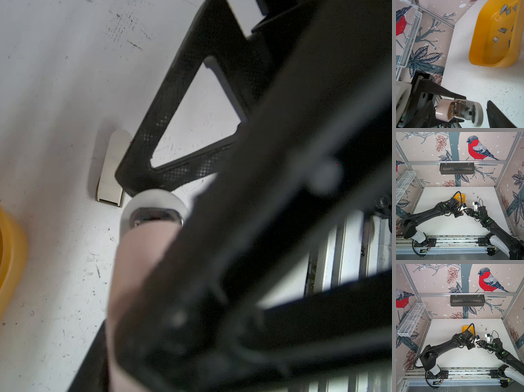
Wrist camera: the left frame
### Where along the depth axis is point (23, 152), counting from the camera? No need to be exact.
~9 in.

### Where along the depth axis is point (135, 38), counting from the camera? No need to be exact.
~11 in.

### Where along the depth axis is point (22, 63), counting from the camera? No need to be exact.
~9 in.

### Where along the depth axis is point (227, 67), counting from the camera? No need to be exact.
~4 in.

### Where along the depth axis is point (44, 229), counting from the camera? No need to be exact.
~8 in.

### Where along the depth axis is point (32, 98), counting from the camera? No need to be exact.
~9 in.

